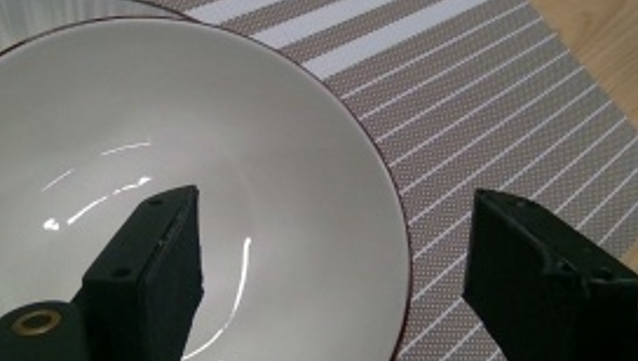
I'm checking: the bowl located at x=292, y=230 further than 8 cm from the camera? yes
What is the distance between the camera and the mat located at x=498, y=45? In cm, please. 29.0 cm, roughly.
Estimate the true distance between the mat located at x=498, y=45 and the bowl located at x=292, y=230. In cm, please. It comes to 17.7 cm.
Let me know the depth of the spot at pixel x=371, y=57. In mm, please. That's 253 mm.
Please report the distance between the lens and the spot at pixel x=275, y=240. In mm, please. Around 185 mm.
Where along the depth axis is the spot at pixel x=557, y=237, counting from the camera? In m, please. Around 0.083 m.
